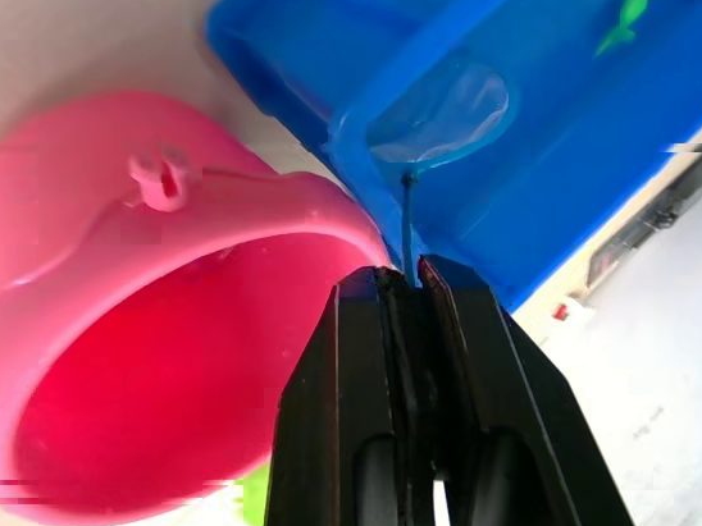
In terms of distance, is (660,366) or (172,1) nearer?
(172,1)

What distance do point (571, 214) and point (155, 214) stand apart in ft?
0.760

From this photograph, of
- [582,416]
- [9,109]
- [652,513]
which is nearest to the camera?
[582,416]

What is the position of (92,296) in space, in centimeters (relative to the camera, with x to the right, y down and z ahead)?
(-4.5, 0.6, 8.8)

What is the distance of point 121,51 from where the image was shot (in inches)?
5.04

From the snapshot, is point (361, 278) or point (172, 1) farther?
point (172, 1)

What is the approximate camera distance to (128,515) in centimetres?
12.1

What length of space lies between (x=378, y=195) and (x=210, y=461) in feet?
0.282

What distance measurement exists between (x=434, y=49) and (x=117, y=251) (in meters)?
0.074

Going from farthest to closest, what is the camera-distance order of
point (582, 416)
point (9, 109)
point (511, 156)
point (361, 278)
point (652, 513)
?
point (652, 513)
point (511, 156)
point (9, 109)
point (361, 278)
point (582, 416)

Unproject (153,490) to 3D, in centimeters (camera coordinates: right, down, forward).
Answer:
(-5.0, 5.8, 12.7)

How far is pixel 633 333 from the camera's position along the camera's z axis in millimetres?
652

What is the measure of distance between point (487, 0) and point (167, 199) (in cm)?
7.6

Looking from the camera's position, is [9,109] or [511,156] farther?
[511,156]

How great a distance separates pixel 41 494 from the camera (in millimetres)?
108

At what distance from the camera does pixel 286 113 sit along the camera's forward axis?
141 mm

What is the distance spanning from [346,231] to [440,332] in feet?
0.185

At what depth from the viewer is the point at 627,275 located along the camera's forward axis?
2.103ft

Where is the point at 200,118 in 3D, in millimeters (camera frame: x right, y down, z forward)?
(-43, -41, 143)

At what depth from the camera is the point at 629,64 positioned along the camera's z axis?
27.8cm

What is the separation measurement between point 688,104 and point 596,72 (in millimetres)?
56

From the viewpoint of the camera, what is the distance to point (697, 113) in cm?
26.7

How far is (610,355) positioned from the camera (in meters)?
0.655
